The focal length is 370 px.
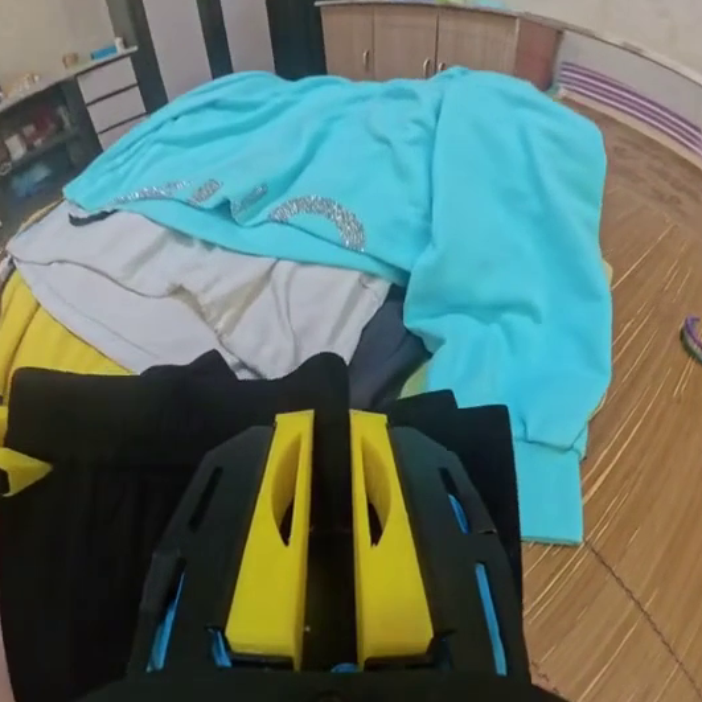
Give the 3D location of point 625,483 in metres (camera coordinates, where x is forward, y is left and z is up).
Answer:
(0.255, -0.239, -0.101)

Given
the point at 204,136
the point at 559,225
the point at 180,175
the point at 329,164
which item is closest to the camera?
the point at 559,225

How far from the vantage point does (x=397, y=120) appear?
34.8cm

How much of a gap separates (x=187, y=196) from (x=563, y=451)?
0.422 m

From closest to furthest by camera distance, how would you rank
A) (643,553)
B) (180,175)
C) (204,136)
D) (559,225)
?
1. (643,553)
2. (559,225)
3. (180,175)
4. (204,136)

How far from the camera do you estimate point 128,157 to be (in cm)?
49.2

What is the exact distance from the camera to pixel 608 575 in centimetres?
20.5

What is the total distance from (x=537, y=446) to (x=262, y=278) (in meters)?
0.247

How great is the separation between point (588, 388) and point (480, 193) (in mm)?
191

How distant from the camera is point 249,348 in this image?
0.890ft

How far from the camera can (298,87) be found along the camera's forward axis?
0.585m

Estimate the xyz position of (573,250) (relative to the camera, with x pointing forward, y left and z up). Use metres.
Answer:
(0.307, -0.203, 0.099)

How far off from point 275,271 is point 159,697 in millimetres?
293

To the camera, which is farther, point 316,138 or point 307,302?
point 316,138

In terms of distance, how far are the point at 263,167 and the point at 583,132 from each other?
331 mm

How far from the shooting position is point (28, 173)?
191.9 cm

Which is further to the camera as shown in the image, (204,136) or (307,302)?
(204,136)

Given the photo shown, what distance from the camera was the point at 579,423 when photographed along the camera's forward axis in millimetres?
255

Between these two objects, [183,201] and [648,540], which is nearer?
[648,540]

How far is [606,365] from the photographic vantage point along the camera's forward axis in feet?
0.921

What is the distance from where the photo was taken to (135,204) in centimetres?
36.9

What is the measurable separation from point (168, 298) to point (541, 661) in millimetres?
401

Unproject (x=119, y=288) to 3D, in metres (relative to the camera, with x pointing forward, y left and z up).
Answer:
(0.310, 0.216, 0.066)
